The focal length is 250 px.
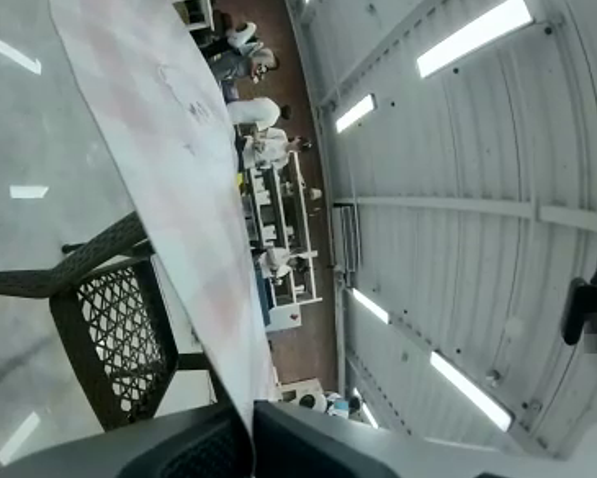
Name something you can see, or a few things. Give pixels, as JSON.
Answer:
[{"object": "dark wicker table", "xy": [115, 342]}, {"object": "tablecloth", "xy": [164, 146]}]

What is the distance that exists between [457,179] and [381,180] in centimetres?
126.6

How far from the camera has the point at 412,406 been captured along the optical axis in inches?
117.21

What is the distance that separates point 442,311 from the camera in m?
2.696

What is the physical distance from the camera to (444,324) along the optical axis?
2655 millimetres

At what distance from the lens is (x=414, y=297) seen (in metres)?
3.142

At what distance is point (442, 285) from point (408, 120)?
6.499 ft

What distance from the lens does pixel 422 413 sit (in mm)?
2782

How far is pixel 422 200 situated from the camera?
2.865 m

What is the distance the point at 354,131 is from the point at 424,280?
2.533 meters

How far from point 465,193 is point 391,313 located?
6.497ft

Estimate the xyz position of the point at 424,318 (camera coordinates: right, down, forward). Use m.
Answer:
(1.629, 0.948, 2.961)

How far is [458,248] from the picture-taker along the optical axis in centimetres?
248.9

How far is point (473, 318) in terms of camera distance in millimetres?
2285

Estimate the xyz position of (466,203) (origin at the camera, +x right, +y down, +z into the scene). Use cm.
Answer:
(166.5, -38.5, 232.7)
